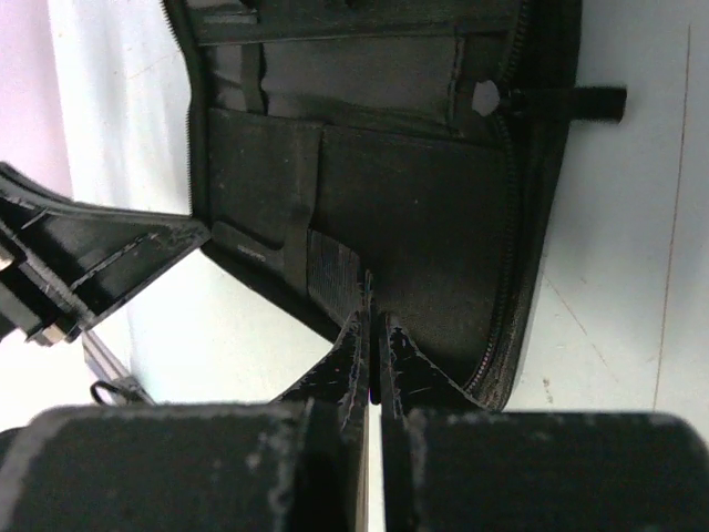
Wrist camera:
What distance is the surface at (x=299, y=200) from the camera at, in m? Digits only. 0.222
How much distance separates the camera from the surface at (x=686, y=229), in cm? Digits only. 10.8
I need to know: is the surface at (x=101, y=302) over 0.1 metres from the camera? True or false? true
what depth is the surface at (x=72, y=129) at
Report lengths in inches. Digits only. 22.4
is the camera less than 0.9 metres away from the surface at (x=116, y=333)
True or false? true
